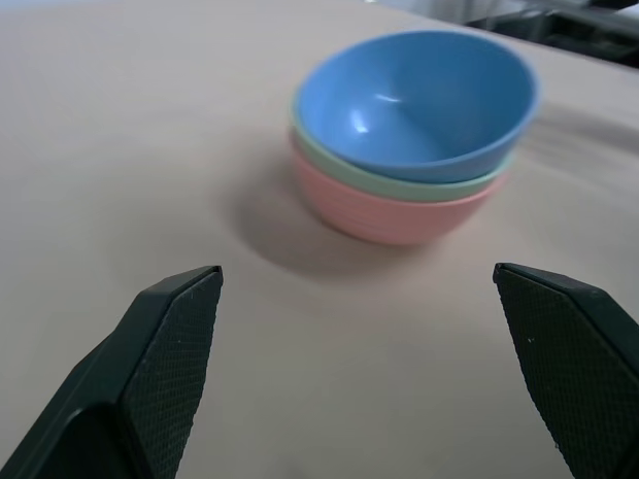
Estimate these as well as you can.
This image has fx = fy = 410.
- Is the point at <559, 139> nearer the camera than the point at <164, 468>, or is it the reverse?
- The point at <164, 468>
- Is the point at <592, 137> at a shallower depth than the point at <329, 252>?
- No
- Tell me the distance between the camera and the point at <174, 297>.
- 76 millimetres
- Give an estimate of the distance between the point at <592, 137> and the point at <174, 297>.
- 449 millimetres
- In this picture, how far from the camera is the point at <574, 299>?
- 73 millimetres
